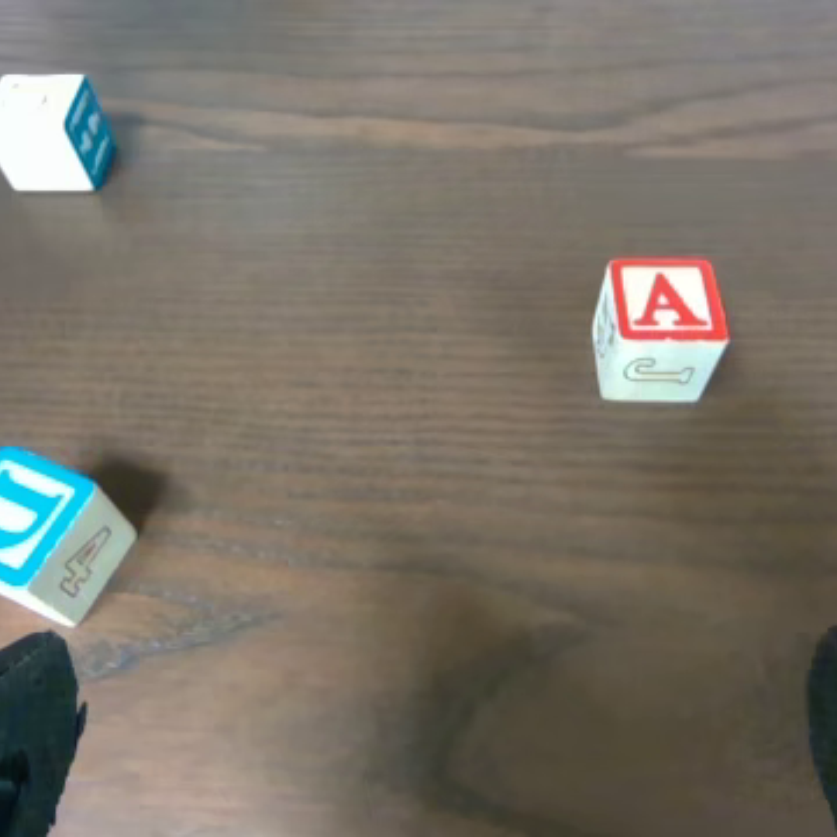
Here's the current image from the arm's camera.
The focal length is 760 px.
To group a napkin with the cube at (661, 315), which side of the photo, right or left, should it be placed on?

right

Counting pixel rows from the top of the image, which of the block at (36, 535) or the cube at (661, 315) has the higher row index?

the block

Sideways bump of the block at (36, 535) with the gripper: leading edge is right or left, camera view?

left

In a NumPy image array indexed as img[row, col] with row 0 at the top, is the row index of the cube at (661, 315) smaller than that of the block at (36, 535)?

yes

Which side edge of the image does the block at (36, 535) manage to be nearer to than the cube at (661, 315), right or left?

left

